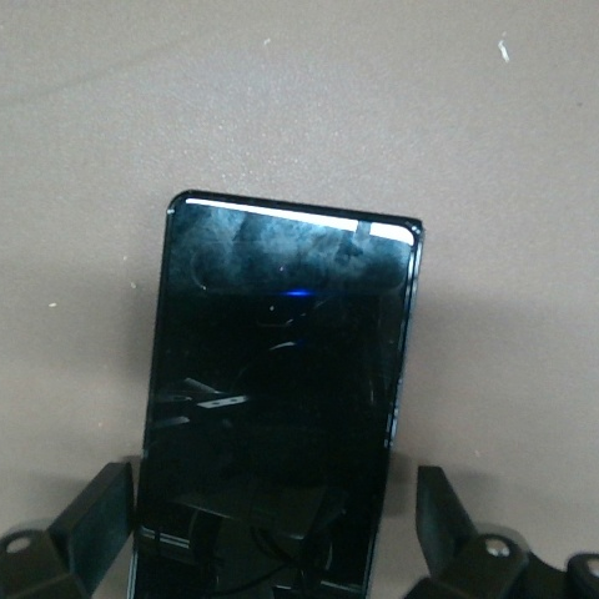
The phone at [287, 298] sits 0.068 m from the gripper's fingertips.
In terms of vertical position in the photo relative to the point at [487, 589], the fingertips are further up.
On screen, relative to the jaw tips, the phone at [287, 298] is higher.
